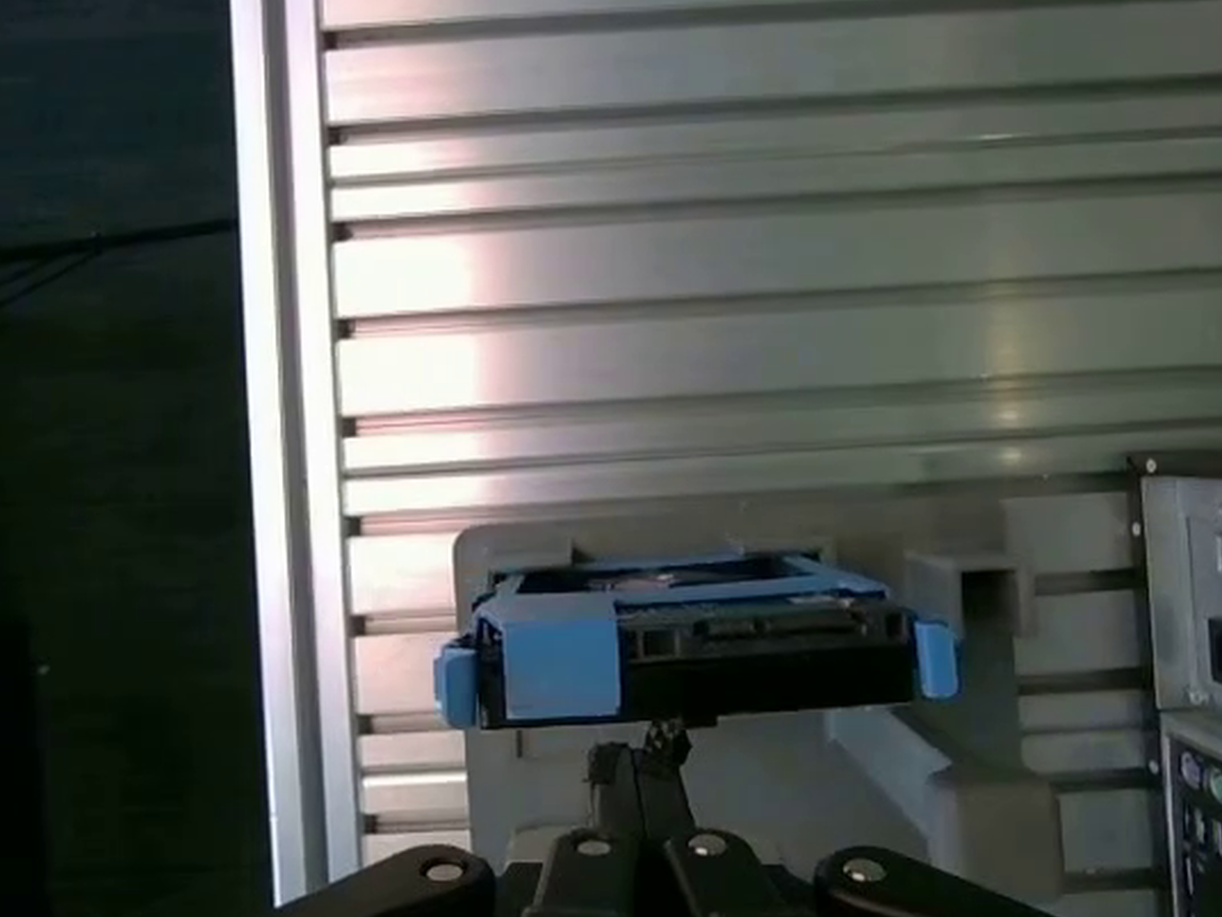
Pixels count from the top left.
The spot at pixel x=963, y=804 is 0.145 metres above the table.
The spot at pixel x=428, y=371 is 0.000 metres above the table.
